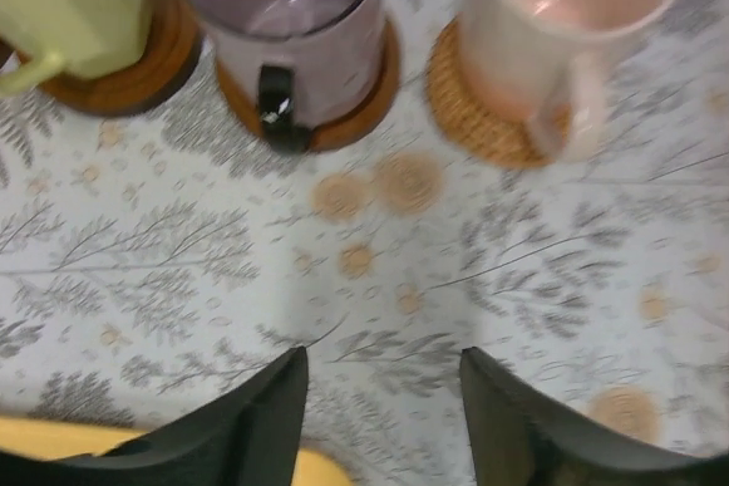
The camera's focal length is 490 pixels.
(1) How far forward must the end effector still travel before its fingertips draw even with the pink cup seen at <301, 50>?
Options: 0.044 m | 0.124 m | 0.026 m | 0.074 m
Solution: 0.124 m
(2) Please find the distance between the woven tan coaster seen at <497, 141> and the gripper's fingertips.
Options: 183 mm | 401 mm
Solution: 183 mm
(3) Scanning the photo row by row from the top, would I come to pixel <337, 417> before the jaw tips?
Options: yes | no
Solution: no
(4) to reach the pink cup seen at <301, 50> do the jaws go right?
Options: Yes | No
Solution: No
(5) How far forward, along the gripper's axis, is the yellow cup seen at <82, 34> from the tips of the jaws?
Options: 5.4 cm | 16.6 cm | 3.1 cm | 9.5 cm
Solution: 16.6 cm
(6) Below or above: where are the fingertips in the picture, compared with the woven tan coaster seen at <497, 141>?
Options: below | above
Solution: below
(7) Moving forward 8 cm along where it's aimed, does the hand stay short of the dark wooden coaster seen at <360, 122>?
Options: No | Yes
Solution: Yes
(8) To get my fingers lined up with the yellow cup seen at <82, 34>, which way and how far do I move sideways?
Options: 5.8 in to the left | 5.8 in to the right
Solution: 5.8 in to the left
